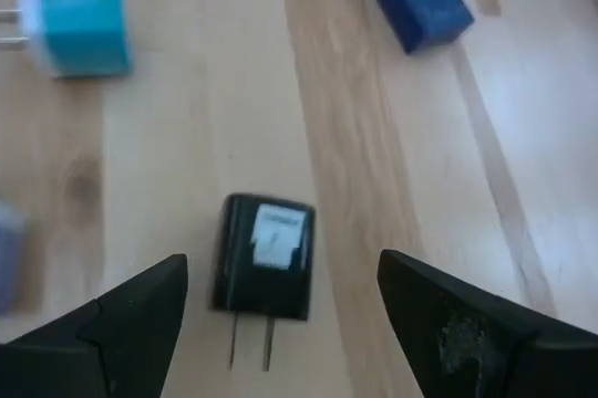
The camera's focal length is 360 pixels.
(1) Suppose the black plug at <266, 254> got nudged directly away from the teal plug at <80, 32>. Would it move to the right or left in the image?
Solution: right
(2) If this image were projected onto a thin translucent screen, which side of the black plug at <266, 254> would the teal plug at <80, 32> seem to be on, left or right, to someone standing beside the projector?
Solution: left
